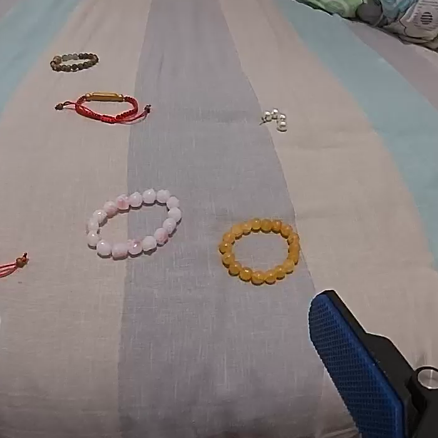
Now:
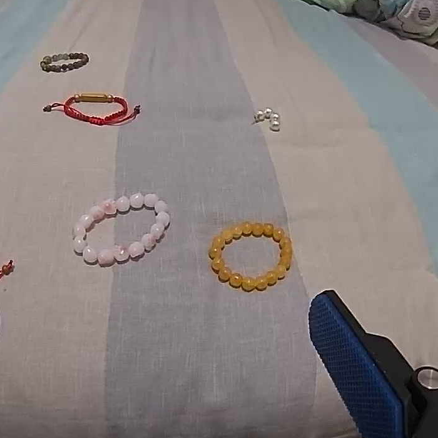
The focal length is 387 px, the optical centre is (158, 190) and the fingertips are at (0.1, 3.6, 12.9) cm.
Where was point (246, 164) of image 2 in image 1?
[253, 165]
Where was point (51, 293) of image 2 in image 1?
[66, 287]
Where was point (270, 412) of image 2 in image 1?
[279, 403]
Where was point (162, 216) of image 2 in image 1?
[174, 212]
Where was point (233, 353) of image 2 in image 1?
[243, 345]
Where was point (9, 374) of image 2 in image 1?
[24, 366]
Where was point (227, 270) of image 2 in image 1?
[238, 264]
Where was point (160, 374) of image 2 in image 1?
[172, 365]
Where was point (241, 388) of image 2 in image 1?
[251, 379]
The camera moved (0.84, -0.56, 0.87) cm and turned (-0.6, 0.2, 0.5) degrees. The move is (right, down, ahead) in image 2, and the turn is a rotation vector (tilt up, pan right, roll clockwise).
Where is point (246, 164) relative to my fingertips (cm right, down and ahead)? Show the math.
In image 1: (253, 165)
Lens distortion: small
With the camera's turn undone = (253, 165) rotated by (0.6, -0.2, -0.5) degrees = (251, 160)
Parallax in x = 251 − 246 = 5 px, too small to triangulate
Depth ≈ 35.9 cm
Right of the camera = (x − centre x) × depth / focal length = (246 − 158) × 35.9 / 387 = 8.2 cm
Down from the camera = (y − centre y) × depth / focal length = (164 − 190) × 35.9 / 387 = -2.4 cm
From the fingertips = (right, down, depth) − fingertips = (8.2, -2.4, 35.9) − (0.1, 3.6, 12.9) = (8.1, -6.0, 23.0) cm
Would the fingertips close on that exact spot? no
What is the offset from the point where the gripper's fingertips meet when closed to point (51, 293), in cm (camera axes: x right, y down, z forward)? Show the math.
In image 1: (66, 287)
Lens distortion: too large to triangulate
Depth ≈ 26.2 cm
Right of the camera ≈ -7.6 cm
Down from the camera ≈ 7.4 cm
From the fingertips = (right, down, depth) − fingertips = (-7.6, 7.4, 26.2) − (0.1, 3.6, 12.9) = (-7.7, 3.8, 13.3) cm
Would the fingertips close on that exact spot? no
